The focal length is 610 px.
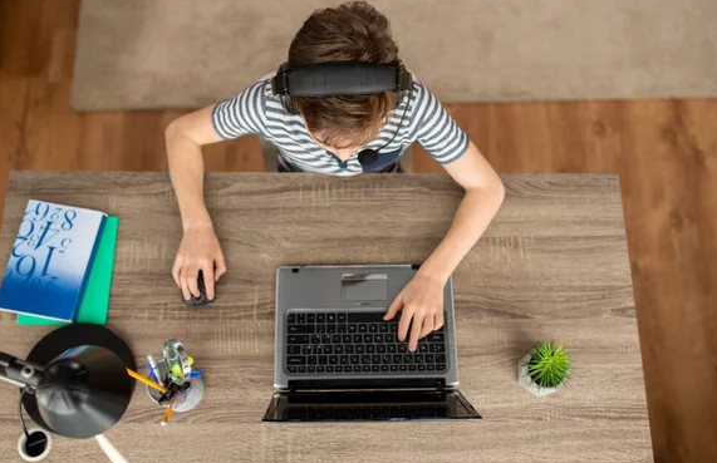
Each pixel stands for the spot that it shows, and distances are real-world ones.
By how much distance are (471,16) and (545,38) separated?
28 centimetres

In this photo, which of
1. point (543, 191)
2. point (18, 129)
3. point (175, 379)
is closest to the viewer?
point (175, 379)

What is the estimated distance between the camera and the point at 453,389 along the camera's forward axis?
1.10 meters

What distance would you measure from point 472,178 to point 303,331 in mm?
443

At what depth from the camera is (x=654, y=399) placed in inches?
76.4

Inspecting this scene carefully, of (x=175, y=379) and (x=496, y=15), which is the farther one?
(x=496, y=15)

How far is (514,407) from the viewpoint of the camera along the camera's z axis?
1.11 meters

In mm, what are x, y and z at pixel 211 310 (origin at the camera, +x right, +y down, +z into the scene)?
(-281, 151, 1164)

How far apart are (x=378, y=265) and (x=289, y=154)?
33 centimetres

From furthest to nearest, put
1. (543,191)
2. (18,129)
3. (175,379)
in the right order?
(18,129) > (543,191) > (175,379)

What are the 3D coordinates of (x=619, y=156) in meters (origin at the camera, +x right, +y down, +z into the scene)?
(0.93, -0.27, 2.17)

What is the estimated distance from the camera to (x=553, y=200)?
124cm

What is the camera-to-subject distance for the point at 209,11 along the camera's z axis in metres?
2.26

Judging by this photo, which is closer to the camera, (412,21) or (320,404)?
(320,404)

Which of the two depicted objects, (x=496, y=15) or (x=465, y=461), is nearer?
(x=465, y=461)

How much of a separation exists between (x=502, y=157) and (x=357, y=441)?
1.35 m

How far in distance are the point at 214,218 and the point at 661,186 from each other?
1.64 meters

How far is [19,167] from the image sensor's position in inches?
83.9

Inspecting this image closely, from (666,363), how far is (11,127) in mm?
2374

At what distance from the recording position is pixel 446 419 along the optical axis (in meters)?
1.04

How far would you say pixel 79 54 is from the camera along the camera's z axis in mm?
2219

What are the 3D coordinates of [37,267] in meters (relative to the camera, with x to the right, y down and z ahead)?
(-0.62, 0.07, 1.16)

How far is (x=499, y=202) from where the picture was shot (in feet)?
3.96
